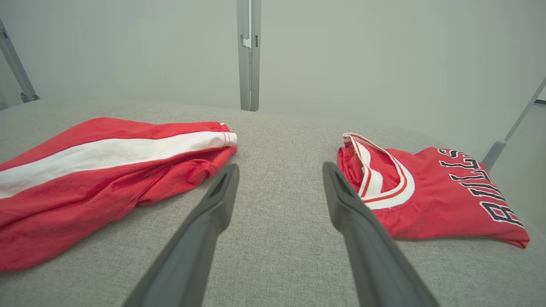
(1) Estimate how far the spot at (x=156, y=230) lies from the striped garment @ (x=106, y=171) in the physical scene. [millimetres] Tell me briefly.
Solution: 79 mm
(2) How far is the spot at (x=365, y=193) from me, looking through this camera (millimetres)? Tell me briefly.
Solution: Approximately 241 mm.
